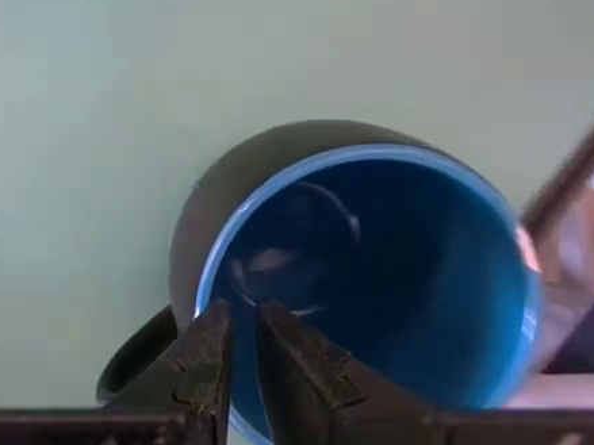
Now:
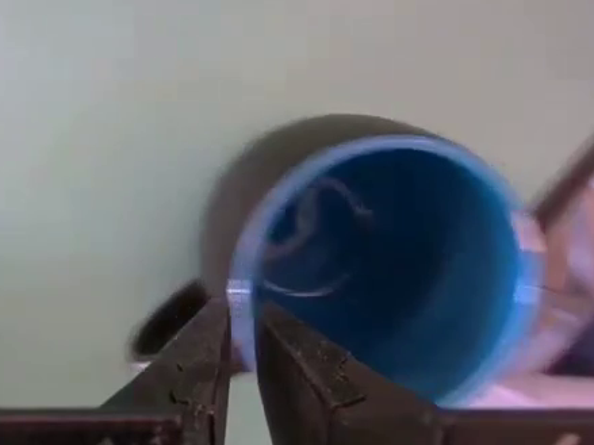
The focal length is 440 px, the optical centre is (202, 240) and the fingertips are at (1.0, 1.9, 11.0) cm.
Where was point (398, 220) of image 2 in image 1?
[387, 234]
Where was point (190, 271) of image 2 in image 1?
[165, 294]
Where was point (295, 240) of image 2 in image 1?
[281, 252]
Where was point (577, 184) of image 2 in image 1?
[564, 190]
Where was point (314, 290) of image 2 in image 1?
[300, 309]
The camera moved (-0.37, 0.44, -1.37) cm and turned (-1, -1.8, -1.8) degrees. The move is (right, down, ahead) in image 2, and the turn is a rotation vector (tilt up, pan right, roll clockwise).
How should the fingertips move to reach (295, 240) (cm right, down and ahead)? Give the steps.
In image 1: (281, 252)
Lens distortion: small
Without the rotation = (281, 252) rotated by (1, 1.8, 1.8) degrees = (295, 247)
Parallax in y = 247 - 240 = 7 px, too small to triangulate
Depth by eye ≈ 20.6 cm
Right of the camera = (x - centre x) · depth / focal length = (295 - 202) · 20.6 / 440 = 4.4 cm
Down from the camera = (y - centre y) · depth / focal length = (240 - 240) · 20.6 / 440 = 0.0 cm
Offset = (right, down, depth) - fingertips = (4.4, 0.0, 20.6) - (1.0, 1.9, 11.0) = (3.4, -1.9, 9.6) cm
Would the fingertips close on that exact spot? no
